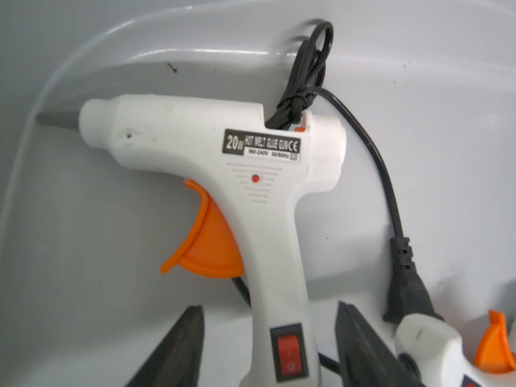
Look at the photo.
Is the white glue gun at (251, 169) inside 7 cm of the manipulator's finger tips?
Yes
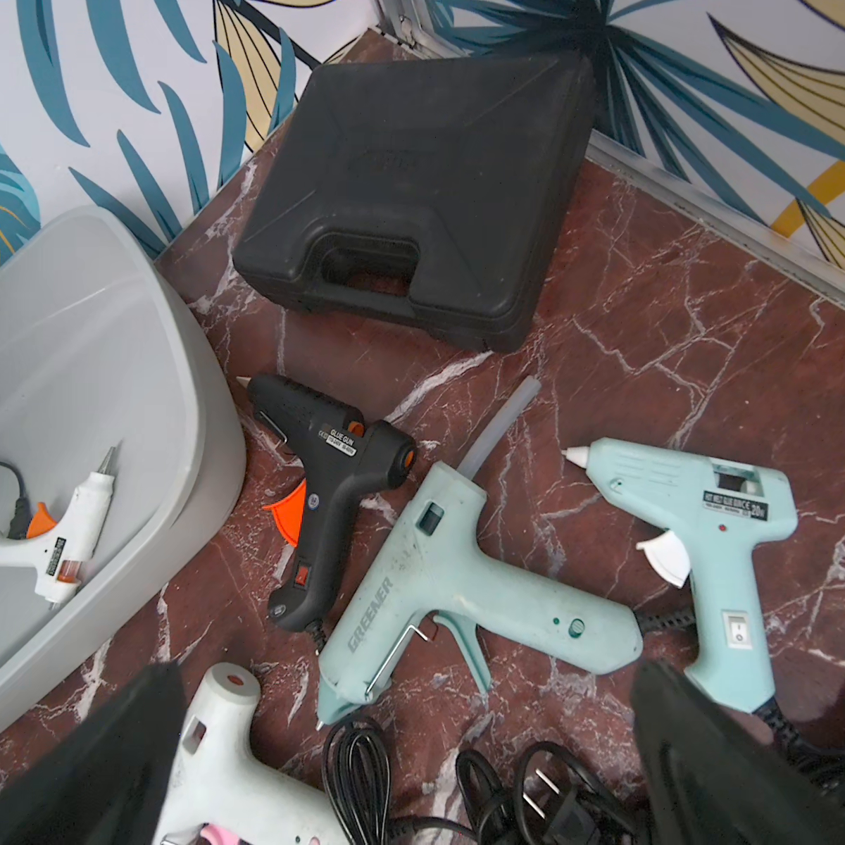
Is the black case at (431, 156) inside 60 cm of the manipulator's finger tips?
Yes
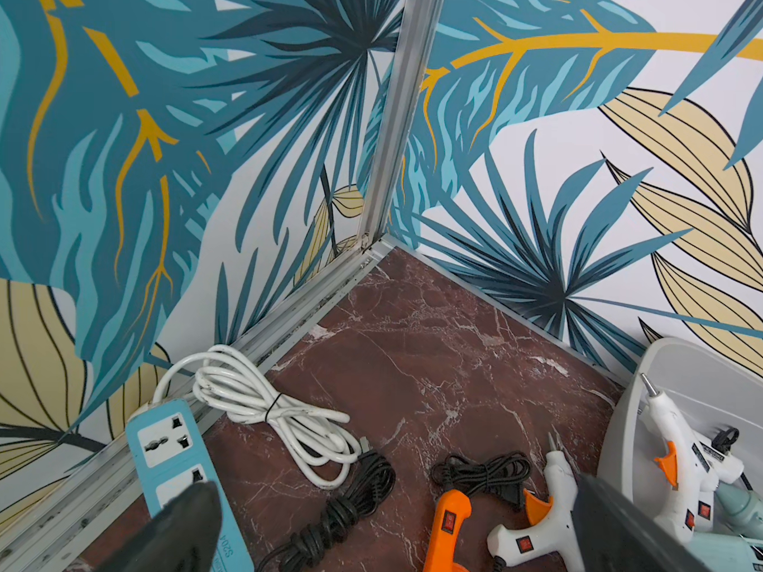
Is the blue power strip at (172, 460) inside 70 cm of the manipulator's finger tips?
Yes
